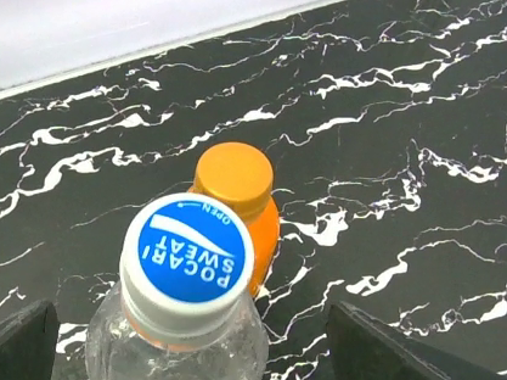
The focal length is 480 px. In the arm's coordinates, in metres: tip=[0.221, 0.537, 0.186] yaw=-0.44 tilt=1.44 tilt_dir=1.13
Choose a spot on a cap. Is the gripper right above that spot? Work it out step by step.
Cap: pixel (186, 255)
Going straight down, the gripper lands at: (187, 313)
Gap right in the image ≈ 0.000 m
Gap up in the image ≈ -0.009 m (measured in the arm's xy plane; from this camera angle, the point appears above the landing spot)
Image right, in the arm's axes = (cos(yaw), sin(yaw)) = (cos(-0.44), sin(-0.44)) = (0.905, -0.426)
Image up, in the arm's axes = (-sin(yaw), cos(yaw)) = (0.426, 0.905)
Move = gap right × image right + gap up × image up = 0.000 × (0.905, -0.426) + (-0.009) × (0.426, 0.905) = (-0.004, -0.008) m
New position = tip + move = (0.221, 0.537) + (-0.004, -0.008) = (0.217, 0.529) m
Length of the move = √((-0.004)² + (-0.008)²) = 0.009 m
Lined up (within 0.02 m)? 0.009 < 0.02, so yes
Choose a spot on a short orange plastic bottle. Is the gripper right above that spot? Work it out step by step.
Short orange plastic bottle: pixel (235, 173)
Going straight down, the gripper lands at: (187, 313)
Gap right in the image ≈ 0.025 m
Gap up in the image ≈ 0.098 m
Image right, in the arm's axes = (cos(yaw), sin(yaw)) = (cos(-0.44), sin(-0.44)) = (0.905, -0.426)
Image up, in the arm's axes = (-sin(yaw), cos(yaw)) = (0.426, 0.905)
Move = gap right × image right + gap up × image up = 0.025 × (0.905, -0.426) + 0.098 × (0.426, 0.905) = (0.064, 0.078) m
New position = tip + move = (0.221, 0.537) + (0.064, 0.078) = (0.285, 0.615) m
Length of the move = √(0.064² + 0.078²) = 0.101 m
Lined up (within 0.02 m)? 0.101 ≥ 0.02, so no
